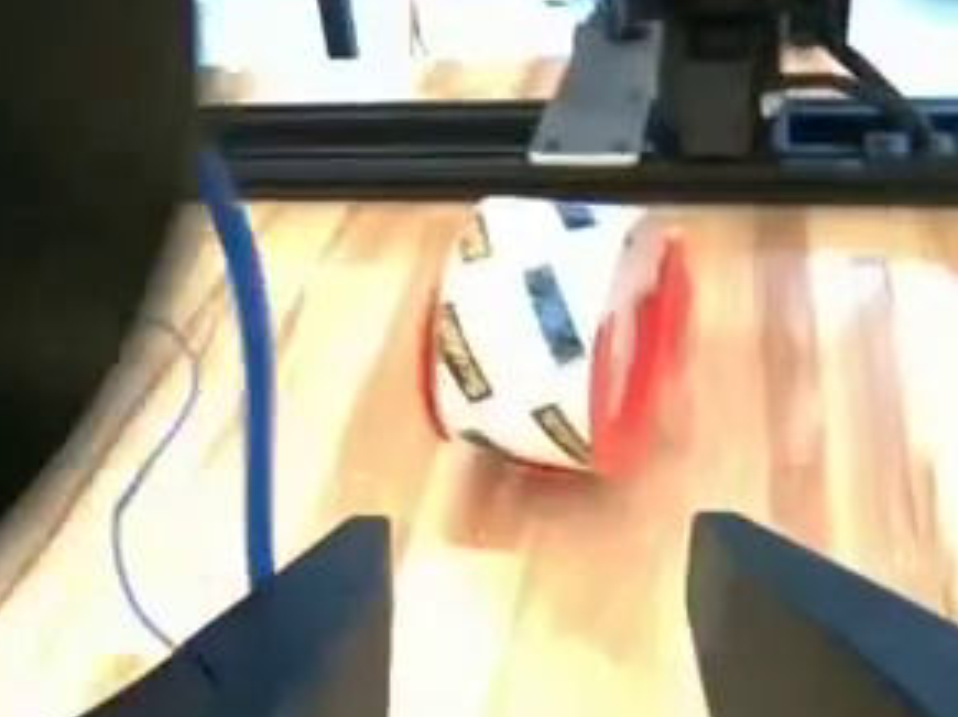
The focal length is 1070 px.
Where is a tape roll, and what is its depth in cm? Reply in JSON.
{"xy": [559, 305], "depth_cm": 30.2}
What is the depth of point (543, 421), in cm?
31.1
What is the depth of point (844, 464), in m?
0.354
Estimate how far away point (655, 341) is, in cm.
36.1
